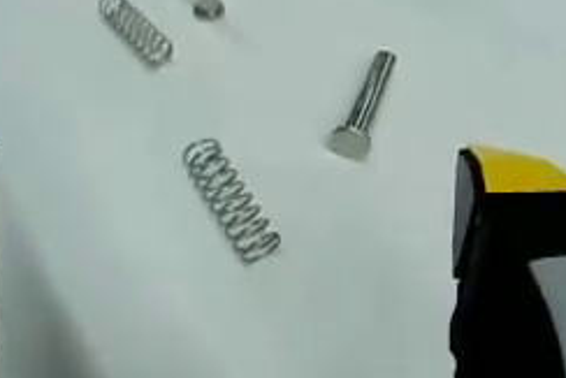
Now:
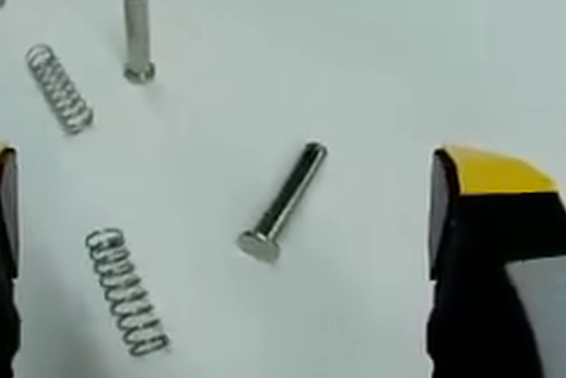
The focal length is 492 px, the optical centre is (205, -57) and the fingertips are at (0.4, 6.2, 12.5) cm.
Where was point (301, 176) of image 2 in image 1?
[376, 78]
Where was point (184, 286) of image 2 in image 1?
[283, 187]
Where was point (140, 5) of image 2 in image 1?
out of view
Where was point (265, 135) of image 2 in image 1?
[333, 54]
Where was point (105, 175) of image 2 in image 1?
[191, 99]
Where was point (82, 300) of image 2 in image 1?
[176, 220]
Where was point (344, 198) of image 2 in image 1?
[414, 106]
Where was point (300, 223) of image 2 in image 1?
[381, 121]
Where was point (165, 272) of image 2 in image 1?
[265, 175]
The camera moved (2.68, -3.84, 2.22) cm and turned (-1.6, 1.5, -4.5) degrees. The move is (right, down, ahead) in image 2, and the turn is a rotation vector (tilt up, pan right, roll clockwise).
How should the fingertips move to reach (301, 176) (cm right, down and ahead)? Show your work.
In image 1: (376, 78)
Lens distortion: too large to triangulate
Depth ≈ 19.5 cm
Right of the camera ≈ 4.2 cm
Down from the camera ≈ 10.2 cm
Offset = (right, down, depth) - fingertips = (4.2, 10.2, 19.5) - (0.4, 6.2, 12.5) = (3.8, 4.0, 7.0) cm
Would closing now pinch that exact spot? no
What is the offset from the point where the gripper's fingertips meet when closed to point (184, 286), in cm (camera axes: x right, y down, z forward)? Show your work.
In image 1: (283, 187)
Lens distortion: too large to triangulate
Depth ≈ 15.5 cm
Right of the camera ≈ -0.8 cm
Down from the camera ≈ 13.2 cm
Offset = (right, down, depth) - fingertips = (-0.8, 13.2, 15.5) - (0.4, 6.2, 12.5) = (-1.2, 7.0, 3.0) cm
Would closing now pinch that exact spot? no
